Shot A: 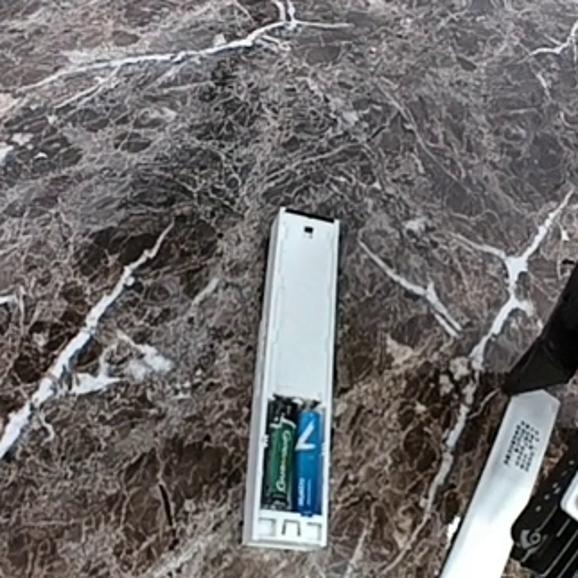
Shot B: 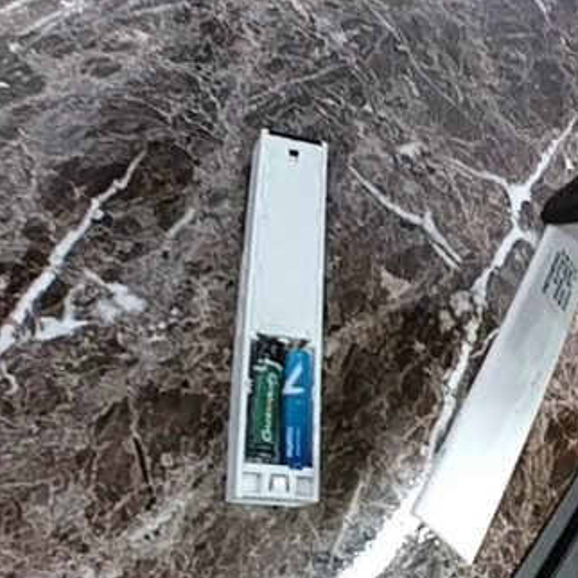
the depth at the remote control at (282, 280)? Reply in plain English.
22.7 centimetres or so.
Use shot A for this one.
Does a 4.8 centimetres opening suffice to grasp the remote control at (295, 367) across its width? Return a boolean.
True
